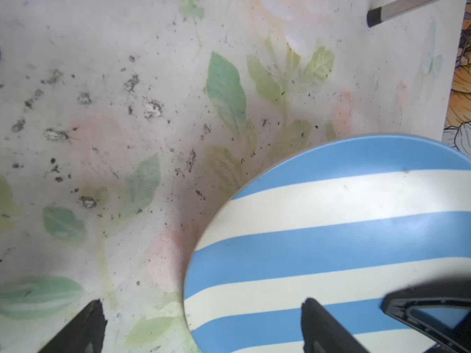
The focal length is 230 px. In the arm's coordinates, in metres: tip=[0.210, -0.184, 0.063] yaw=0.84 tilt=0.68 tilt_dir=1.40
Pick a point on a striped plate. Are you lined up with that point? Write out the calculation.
Striped plate: at (376, 215)
Where the gripper would land if it went straight down: (149, 262)
Gap right in the image: about 0.111 m
Gap up in the image: about 0.026 m
Image right, in the arm's axes = (cos(yaw), sin(yaw)) = (cos(0.84), sin(0.84)) = (0.667, 0.745)
Image up, in the arm's axes = (-sin(yaw), cos(yaw)) = (-0.745, 0.667)
Move = gap right * image right + gap up * image up = 0.111 * (0.667, 0.745) + 0.026 * (-0.745, 0.667) = (0.055, 0.100) m
New position = tip + move = (0.210, -0.184) + (0.055, 0.100) = (0.265, -0.084) m
Length of the move = sqrt(0.055^2 + 0.100^2) = 0.114 m
Lined up (within 0.02 m)? 0.114 >= 0.02, so no
